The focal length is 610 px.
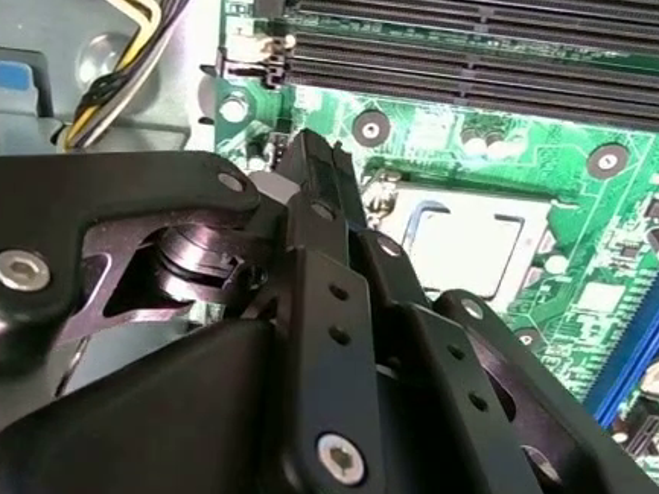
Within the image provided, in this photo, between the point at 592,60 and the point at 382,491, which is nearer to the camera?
the point at 382,491

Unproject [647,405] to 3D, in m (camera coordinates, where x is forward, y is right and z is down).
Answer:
(0.254, 0.129, 0.065)

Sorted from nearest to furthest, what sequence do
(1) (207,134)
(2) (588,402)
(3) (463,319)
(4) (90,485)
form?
(4) (90,485)
(3) (463,319)
(1) (207,134)
(2) (588,402)

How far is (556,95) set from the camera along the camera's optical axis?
0.607ft

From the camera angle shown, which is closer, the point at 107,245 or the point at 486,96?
the point at 107,245

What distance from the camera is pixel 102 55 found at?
193 mm

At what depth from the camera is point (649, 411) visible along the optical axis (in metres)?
0.251

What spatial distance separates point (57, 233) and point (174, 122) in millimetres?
131

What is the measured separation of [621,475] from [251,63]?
0.437ft

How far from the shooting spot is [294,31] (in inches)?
6.90

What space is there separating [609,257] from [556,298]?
23mm

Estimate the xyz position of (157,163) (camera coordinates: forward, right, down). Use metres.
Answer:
(0.111, -0.032, -0.016)

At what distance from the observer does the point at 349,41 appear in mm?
177

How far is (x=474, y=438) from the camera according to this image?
8.4cm

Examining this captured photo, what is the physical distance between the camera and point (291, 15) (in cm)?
17.7

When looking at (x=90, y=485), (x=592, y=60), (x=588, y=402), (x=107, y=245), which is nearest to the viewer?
(x=90, y=485)

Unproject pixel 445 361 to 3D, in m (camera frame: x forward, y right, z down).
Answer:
(0.100, 0.019, 0.019)

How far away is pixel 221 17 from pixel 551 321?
6.33 inches

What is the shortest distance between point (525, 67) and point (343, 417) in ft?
0.456

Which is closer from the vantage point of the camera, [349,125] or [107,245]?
[107,245]

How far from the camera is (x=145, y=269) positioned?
4.54 inches

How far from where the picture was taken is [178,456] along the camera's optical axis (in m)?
0.065
